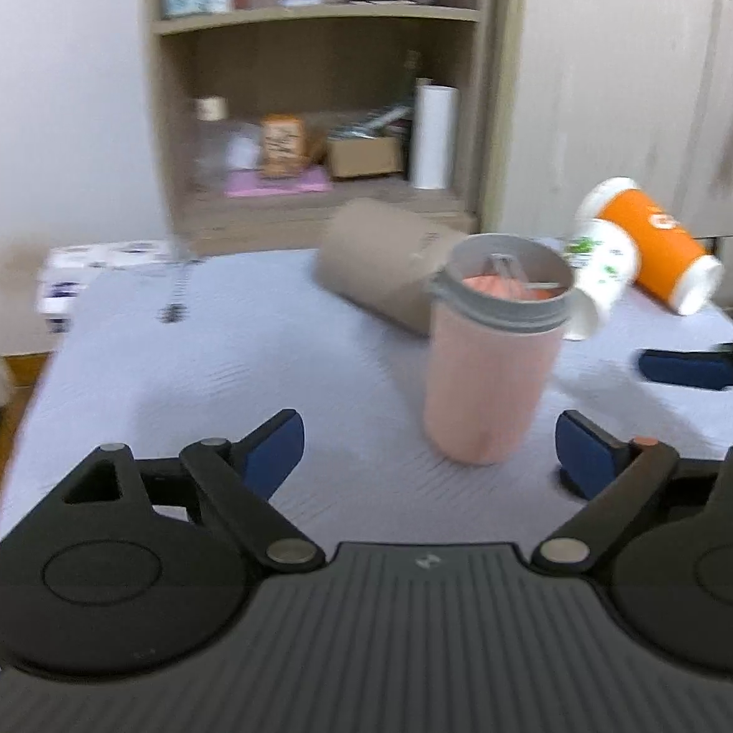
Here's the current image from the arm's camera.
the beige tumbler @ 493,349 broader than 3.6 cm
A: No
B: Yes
B: Yes
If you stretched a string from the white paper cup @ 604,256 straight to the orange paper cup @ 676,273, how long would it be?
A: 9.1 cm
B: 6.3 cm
A: 9.1 cm
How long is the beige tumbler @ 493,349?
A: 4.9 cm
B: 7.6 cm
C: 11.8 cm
C: 11.8 cm
